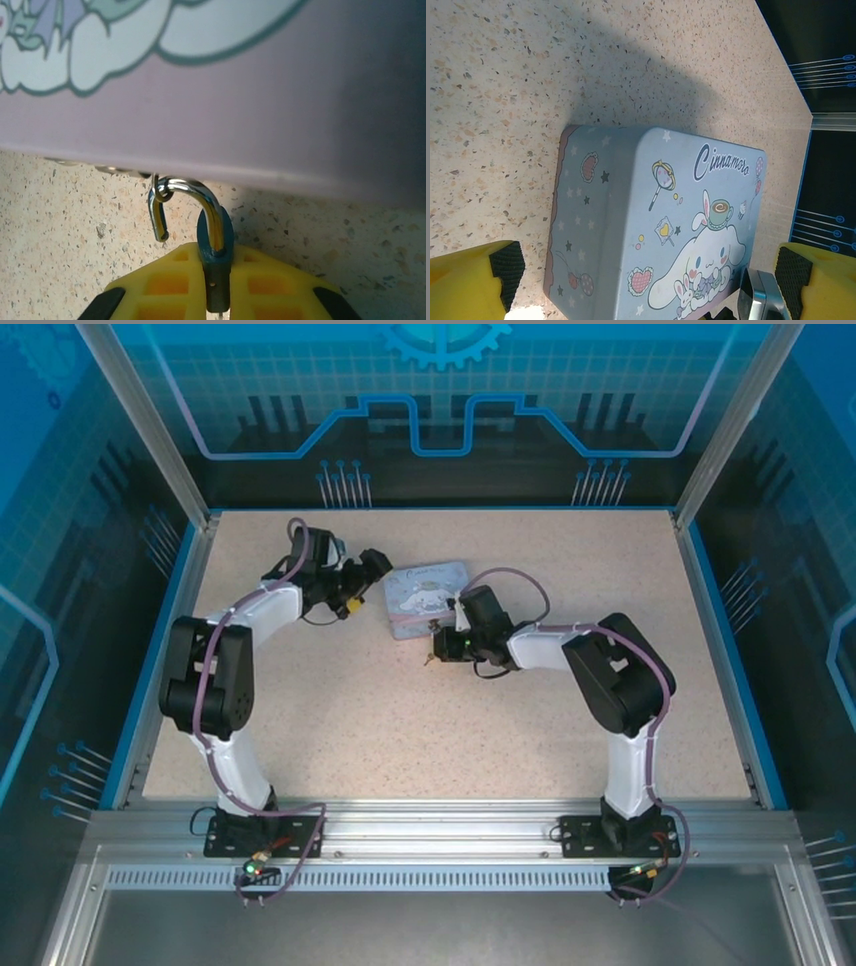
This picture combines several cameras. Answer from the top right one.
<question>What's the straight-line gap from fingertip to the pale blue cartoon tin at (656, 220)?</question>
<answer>4.2 centimetres</answer>
